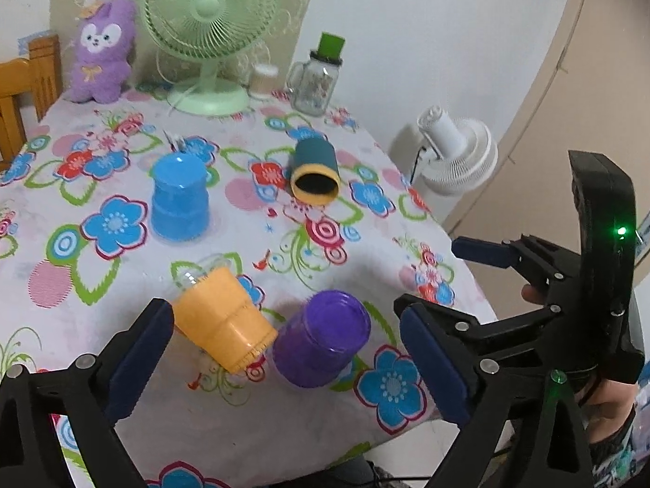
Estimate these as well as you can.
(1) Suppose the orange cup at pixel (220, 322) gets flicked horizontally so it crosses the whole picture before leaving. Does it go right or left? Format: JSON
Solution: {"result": "right"}
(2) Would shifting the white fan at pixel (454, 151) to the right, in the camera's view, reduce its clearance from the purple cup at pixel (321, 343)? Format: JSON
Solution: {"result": "no"}
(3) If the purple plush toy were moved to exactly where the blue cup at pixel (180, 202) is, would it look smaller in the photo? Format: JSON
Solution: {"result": "no"}
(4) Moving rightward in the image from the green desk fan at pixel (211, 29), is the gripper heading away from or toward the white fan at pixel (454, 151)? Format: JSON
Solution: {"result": "toward"}
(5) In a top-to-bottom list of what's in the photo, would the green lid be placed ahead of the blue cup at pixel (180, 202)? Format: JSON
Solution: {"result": "yes"}
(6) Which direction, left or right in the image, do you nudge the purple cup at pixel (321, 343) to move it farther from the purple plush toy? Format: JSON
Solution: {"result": "right"}
